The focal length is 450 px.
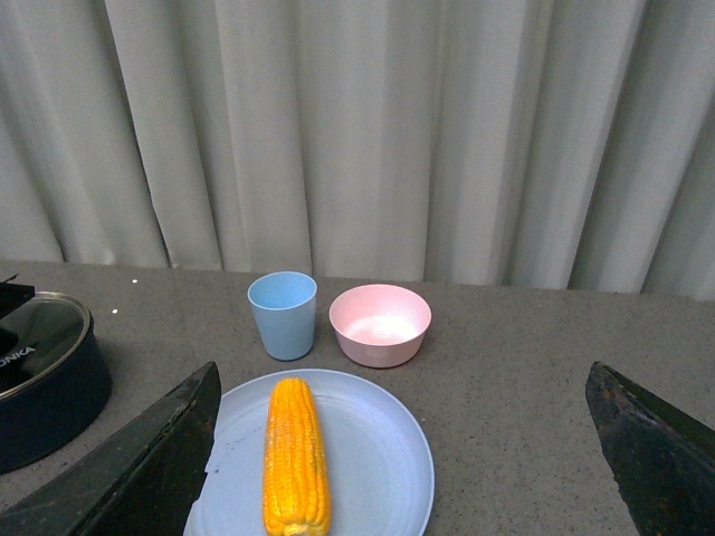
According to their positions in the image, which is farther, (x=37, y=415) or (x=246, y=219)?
(x=246, y=219)

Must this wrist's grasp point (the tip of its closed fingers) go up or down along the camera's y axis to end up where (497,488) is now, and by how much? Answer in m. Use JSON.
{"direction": "down", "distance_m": 0.161}

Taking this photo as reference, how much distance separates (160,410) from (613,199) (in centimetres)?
66.0

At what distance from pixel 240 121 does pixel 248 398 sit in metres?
0.334

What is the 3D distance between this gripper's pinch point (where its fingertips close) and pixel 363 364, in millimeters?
412

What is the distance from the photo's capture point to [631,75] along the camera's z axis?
0.533 m

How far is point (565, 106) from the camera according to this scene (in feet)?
1.798

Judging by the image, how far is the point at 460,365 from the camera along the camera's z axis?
508mm

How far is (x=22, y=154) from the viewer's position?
638mm

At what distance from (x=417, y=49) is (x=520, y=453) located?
44.6 centimetres

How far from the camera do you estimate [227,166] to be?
2.017ft

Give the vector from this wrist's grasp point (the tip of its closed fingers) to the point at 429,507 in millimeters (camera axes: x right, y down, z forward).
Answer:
(45, 152, 228)

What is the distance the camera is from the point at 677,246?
622 mm

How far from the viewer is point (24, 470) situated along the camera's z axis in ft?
1.307

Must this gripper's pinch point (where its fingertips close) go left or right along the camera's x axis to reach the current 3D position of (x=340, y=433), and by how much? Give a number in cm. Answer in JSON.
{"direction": "left", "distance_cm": 2.5}

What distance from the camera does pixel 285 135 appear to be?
56.2 cm

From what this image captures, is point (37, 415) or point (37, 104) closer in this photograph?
point (37, 415)

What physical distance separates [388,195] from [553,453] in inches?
14.05

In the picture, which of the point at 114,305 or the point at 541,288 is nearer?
the point at 114,305

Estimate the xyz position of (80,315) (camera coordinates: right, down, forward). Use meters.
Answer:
(-0.281, 0.043, 0.448)

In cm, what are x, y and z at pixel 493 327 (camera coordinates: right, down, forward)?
(17.3, 7.0, 56.8)

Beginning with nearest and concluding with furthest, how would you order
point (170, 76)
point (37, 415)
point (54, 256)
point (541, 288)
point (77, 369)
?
point (37, 415) < point (77, 369) < point (170, 76) < point (541, 288) < point (54, 256)

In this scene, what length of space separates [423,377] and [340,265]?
0.244 m

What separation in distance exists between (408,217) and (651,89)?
0.328m

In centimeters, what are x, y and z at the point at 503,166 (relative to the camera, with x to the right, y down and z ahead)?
(18.8, -13.8, 57.3)

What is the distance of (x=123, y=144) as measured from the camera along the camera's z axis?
60.1cm

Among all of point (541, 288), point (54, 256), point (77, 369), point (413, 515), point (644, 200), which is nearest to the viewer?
point (413, 515)
